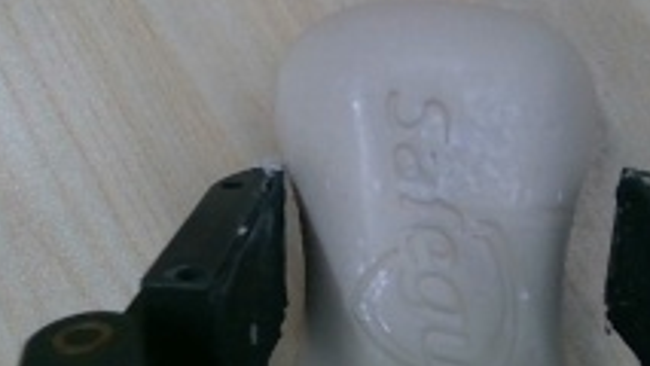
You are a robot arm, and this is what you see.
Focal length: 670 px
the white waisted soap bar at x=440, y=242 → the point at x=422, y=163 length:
11 millimetres
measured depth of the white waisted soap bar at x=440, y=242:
92 millimetres
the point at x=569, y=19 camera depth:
127 millimetres
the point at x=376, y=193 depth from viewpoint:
93 millimetres
